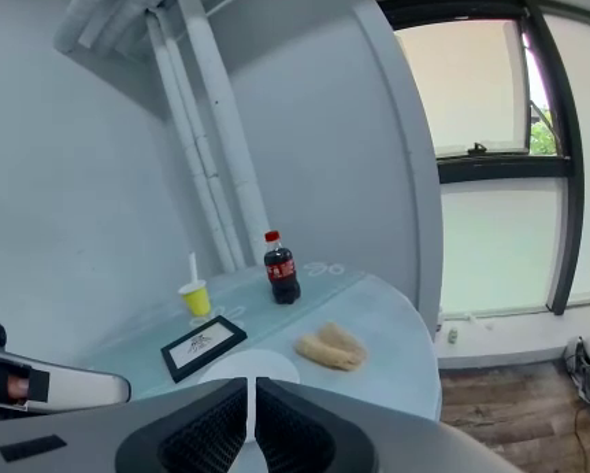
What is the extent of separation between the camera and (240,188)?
2.346 ft

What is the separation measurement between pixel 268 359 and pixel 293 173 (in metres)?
0.729

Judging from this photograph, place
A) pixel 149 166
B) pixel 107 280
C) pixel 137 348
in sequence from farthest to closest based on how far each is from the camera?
pixel 149 166 → pixel 107 280 → pixel 137 348

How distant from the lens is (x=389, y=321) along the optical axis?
1.047 ft

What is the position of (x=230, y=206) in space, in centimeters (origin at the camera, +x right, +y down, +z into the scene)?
(-24.2, -12.1, 77.4)

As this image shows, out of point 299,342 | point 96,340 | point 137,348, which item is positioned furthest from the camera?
point 96,340

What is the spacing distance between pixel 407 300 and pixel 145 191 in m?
1.060

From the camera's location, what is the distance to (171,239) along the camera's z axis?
90.7cm

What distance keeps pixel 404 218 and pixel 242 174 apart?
61.5cm

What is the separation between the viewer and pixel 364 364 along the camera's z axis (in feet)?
0.801

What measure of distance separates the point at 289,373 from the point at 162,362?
261 mm

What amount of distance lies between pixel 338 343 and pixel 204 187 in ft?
2.414

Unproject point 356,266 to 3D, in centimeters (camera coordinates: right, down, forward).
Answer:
(26.4, 12.2, 88.1)

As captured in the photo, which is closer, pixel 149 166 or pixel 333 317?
pixel 333 317

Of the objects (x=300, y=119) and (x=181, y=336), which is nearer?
(x=181, y=336)

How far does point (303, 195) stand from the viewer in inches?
34.09

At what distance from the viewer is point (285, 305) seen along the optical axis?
0.439 m

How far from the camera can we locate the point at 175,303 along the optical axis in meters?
0.562

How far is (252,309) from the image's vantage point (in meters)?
0.449

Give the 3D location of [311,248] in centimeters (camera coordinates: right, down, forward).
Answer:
(7.2, 5.2, 91.1)

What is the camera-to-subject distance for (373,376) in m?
0.222

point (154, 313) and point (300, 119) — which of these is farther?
point (300, 119)

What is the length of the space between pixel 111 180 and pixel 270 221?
718mm
